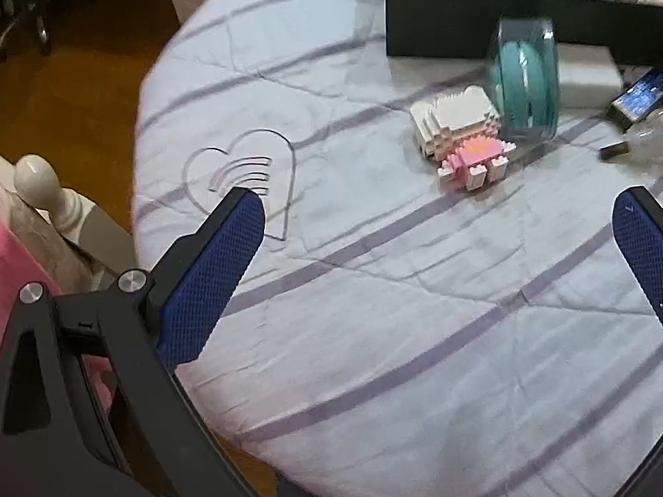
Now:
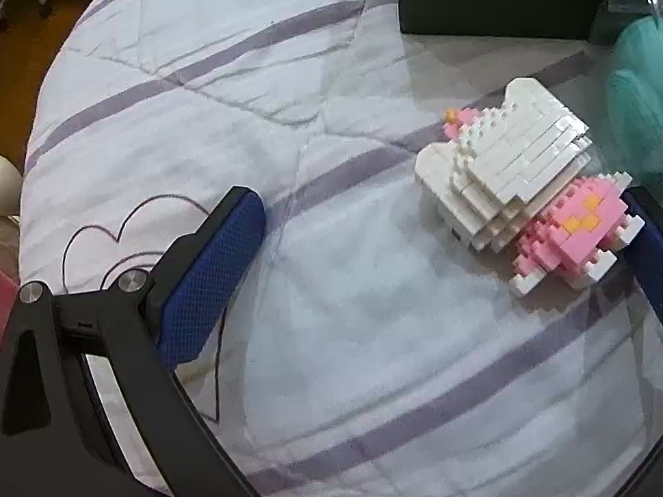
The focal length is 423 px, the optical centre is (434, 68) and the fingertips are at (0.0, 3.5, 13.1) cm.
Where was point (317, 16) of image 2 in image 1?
[341, 45]
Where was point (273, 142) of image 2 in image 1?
[319, 104]
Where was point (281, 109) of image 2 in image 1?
[323, 90]
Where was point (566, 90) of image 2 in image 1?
[478, 84]
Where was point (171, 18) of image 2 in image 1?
[251, 43]
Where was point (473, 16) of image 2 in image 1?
[425, 46]
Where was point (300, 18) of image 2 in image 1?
[331, 45]
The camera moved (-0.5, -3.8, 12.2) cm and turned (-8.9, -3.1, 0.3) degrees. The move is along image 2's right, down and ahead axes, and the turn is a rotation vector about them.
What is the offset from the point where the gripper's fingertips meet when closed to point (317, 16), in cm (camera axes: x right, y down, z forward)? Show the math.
Match in image 1: (341, 45)
Lens distortion: small
Without the rotation = (341, 45) rotated by (8.9, 3.1, -0.3) degrees = (363, -21)
Shift in x = 363 - 317 = 46 px
Pixels from centre = 363 - 434 = -71 px
Depth = (focal length * move right - pixels from centre * move ahead) / shift = (423 * (-0.5) - (-71) * 12.2) / 46 = (-211.5 - (-866.2)) / 46 = 654.7 / 46 = 14.2 cm
Right of the camera ~ -4.1 cm
Down from the camera ~ -1.8 cm
Offset = (right, down, depth) - fingertips = (-4.1, -1.8, 14.2) - (0.0, 3.5, 13.1) = (-4.1, -5.3, 1.1) cm
Between the fingers? no
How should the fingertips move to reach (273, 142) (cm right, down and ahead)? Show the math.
Match in image 1: (319, 104)
Lens distortion: small
Without the rotation = (319, 104) rotated by (8.9, 3.1, -0.3) degrees = (343, 39)
Shift in y = 39 - 142 = -103 px
Pixels from centre = 39 - 68 = -29 px
Depth = (focal length * move down - pixels from centre * move ahead) / shift = (423 * (-3.8) - (-29) * 12.2) / (-103) = (-1607.4 - (-353.8)) / (-103) = -1253.6 / (-103) = 12.2 cm
Right of the camera ~ -5.0 cm
Down from the camera ~ 2.2 cm
Offset = (right, down, depth) - fingertips = (-5.0, 2.2, 12.2) - (0.0, 3.5, 13.1) = (-5.0, -1.3, -0.9) cm
Between the fingers? maybe
